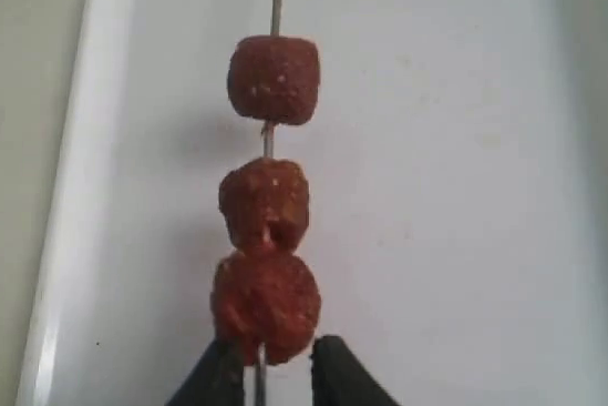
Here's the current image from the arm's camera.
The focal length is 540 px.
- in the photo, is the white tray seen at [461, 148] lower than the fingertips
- No
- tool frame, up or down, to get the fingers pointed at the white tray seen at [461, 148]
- Up
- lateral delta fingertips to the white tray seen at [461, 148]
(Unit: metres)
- 0.054 metres right
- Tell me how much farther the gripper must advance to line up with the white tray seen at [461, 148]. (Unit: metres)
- About 0.052 metres
